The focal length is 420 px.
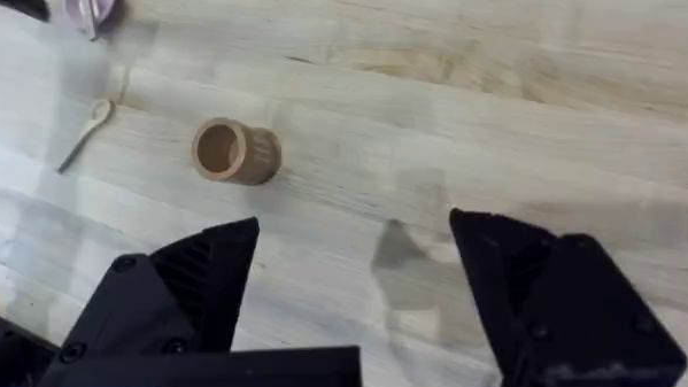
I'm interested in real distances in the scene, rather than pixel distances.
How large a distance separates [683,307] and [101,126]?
59.4 cm

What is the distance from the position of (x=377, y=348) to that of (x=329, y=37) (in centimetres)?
30.2

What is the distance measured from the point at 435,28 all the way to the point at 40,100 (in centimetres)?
49.1

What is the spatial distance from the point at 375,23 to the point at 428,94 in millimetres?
91

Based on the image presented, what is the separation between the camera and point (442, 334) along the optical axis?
1.197ft

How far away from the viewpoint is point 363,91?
402 millimetres

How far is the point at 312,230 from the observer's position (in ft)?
1.339

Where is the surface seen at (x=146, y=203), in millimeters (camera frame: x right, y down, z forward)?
(-219, 11, 470)

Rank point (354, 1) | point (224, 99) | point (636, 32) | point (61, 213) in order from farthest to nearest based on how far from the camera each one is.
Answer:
point (61, 213) → point (224, 99) → point (354, 1) → point (636, 32)

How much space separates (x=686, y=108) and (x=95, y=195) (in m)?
0.584

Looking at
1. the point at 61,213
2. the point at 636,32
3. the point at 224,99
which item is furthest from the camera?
the point at 61,213

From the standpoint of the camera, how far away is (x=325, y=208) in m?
0.405

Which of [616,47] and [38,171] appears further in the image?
[38,171]

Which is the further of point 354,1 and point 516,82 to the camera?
point 354,1

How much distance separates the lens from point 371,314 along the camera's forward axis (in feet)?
1.264

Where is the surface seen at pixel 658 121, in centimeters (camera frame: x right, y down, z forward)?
(24.8, -5.7, 32.5)

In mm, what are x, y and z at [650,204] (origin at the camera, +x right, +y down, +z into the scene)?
(239, 9, 323)

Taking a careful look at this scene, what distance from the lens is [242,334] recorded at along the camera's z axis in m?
0.424

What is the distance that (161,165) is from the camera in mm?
468

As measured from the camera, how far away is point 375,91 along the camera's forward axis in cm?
39.8

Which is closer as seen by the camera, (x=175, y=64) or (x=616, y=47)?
(x=616, y=47)

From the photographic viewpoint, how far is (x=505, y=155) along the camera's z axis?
14.12 inches

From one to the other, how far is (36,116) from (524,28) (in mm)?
572
